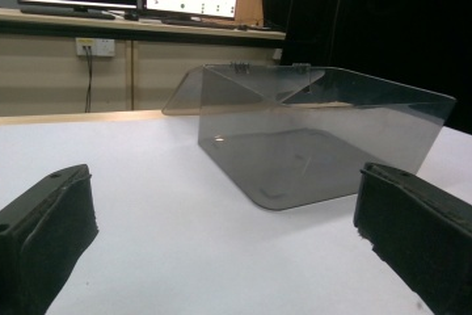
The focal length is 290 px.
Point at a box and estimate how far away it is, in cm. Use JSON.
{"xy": [311, 141], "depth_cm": 23.5}
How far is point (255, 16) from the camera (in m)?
1.902
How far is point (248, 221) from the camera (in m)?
0.243
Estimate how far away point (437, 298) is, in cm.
6.8
